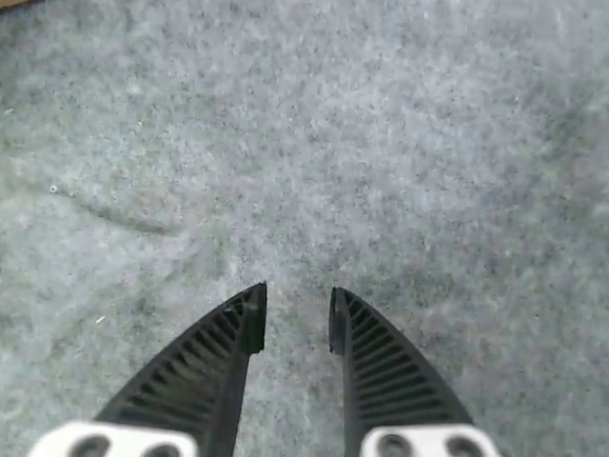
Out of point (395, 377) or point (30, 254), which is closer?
point (395, 377)

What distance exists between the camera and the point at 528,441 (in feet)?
0.43

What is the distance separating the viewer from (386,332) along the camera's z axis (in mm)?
107

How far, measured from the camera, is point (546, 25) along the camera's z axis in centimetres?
16.0

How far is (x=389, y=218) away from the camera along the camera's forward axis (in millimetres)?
148

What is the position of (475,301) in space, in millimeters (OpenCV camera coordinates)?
(52, 23, 140)

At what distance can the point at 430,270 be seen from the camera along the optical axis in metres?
0.14

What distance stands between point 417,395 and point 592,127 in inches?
4.81

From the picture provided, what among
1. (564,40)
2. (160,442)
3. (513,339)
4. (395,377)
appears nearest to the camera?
(160,442)

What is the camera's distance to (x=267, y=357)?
14.2 cm

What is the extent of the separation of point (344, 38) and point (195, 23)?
57 mm

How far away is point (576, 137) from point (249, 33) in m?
0.12

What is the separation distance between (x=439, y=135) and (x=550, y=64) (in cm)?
4.9

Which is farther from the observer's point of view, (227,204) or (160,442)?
(227,204)

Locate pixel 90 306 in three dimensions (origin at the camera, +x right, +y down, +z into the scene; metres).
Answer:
(-0.077, 0.026, 0.149)

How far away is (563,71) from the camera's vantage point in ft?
0.51

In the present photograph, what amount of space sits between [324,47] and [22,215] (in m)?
0.13

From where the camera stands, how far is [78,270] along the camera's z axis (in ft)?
0.49

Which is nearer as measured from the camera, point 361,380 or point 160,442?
point 160,442

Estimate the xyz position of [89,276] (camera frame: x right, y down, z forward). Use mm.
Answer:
(-78, 16, 150)

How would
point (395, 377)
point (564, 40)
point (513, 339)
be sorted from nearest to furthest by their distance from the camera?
1. point (395, 377)
2. point (513, 339)
3. point (564, 40)

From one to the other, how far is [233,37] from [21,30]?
0.08 meters

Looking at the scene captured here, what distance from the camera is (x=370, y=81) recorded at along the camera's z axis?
0.16 meters
